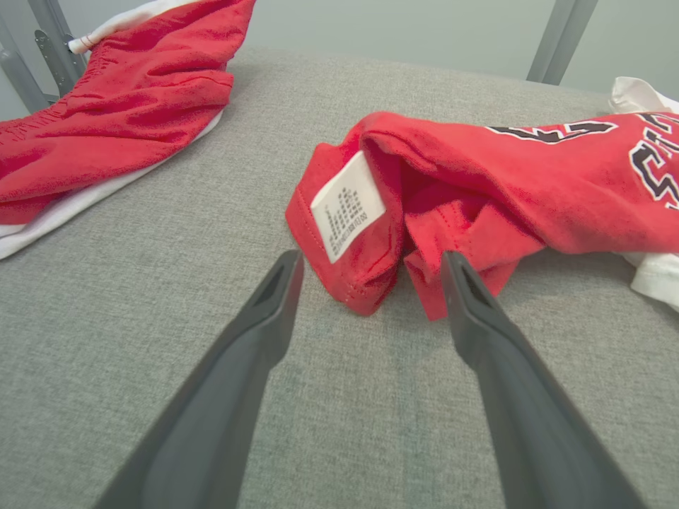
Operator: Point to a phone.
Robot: I don't see a phone.
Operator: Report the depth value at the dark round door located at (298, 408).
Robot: I can't tell, because I don't see any dark round door.
